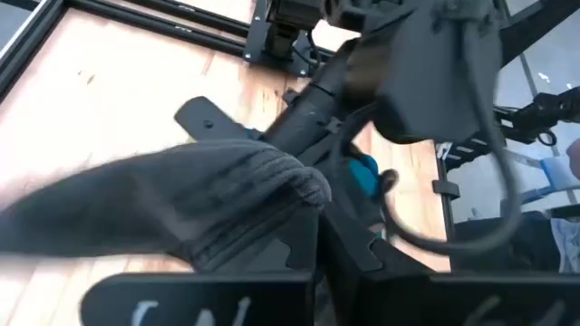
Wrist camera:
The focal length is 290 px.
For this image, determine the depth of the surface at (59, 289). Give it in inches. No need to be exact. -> around 13 in
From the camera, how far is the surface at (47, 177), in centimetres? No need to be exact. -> around 38 cm
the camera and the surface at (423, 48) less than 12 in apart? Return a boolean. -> true
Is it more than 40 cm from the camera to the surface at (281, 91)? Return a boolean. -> true
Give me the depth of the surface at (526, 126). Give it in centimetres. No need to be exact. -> around 68 cm
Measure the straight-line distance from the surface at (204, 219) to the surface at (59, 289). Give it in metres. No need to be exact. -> around 0.32 m
